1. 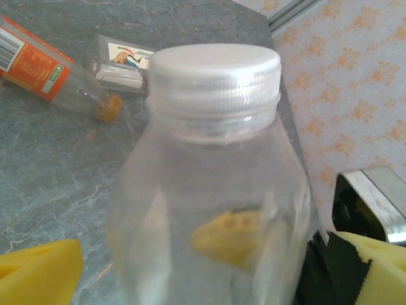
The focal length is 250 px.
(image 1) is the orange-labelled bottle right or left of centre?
left

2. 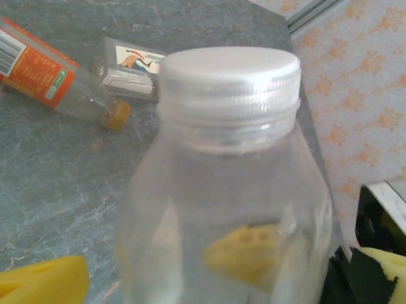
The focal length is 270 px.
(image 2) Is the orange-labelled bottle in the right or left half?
left

